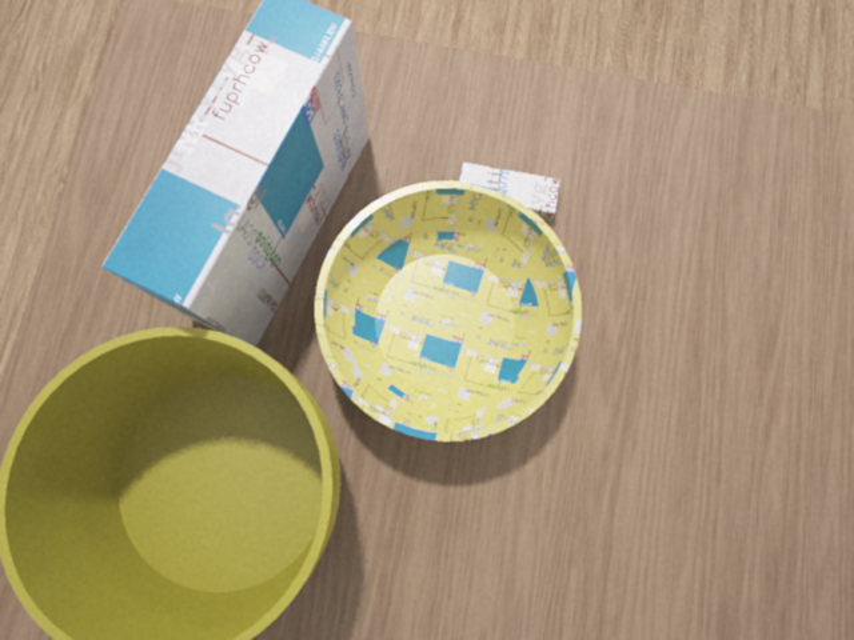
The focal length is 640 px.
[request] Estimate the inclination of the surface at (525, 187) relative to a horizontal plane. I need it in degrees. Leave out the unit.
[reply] 0
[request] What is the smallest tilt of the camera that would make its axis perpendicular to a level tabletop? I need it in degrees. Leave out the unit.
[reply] 11
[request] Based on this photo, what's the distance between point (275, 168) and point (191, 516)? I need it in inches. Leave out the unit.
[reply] 9.3
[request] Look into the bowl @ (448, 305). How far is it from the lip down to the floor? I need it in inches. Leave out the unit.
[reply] 2.0
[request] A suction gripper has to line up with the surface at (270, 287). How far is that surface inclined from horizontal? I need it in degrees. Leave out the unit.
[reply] 90
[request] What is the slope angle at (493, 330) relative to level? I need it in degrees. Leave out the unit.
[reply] 0
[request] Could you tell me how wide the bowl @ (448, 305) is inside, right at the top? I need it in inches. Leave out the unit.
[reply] 6.2
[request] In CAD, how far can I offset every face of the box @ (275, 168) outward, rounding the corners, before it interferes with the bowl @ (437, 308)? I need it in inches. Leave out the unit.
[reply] 1.1
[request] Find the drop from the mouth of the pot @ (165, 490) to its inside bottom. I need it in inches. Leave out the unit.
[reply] 4.1
